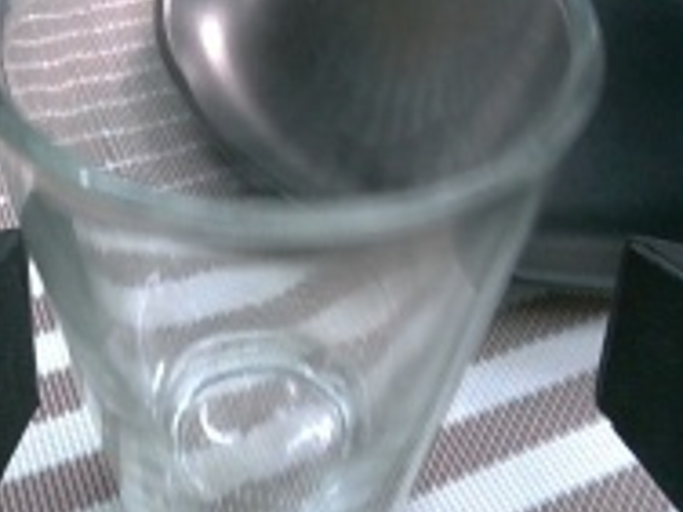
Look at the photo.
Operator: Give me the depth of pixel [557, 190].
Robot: about 8.5 in
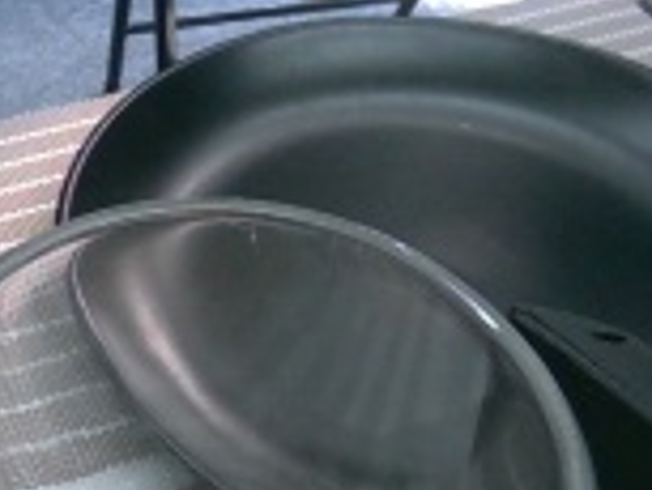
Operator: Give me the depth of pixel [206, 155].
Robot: about 11.3 in
